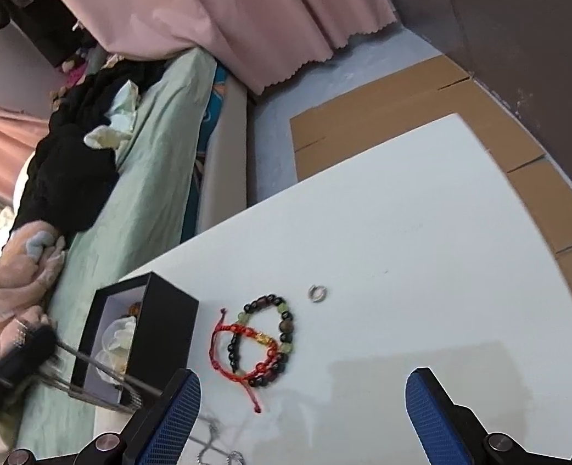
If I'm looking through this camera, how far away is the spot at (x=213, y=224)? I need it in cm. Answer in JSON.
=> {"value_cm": 73.9}
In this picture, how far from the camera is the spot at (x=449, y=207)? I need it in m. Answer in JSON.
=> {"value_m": 0.214}
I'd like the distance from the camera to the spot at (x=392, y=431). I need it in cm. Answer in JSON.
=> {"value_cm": 15.4}
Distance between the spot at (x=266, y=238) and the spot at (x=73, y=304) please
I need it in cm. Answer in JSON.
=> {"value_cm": 40.4}
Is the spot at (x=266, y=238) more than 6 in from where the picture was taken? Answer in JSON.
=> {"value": true}
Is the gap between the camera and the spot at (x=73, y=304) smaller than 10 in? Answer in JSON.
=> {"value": false}
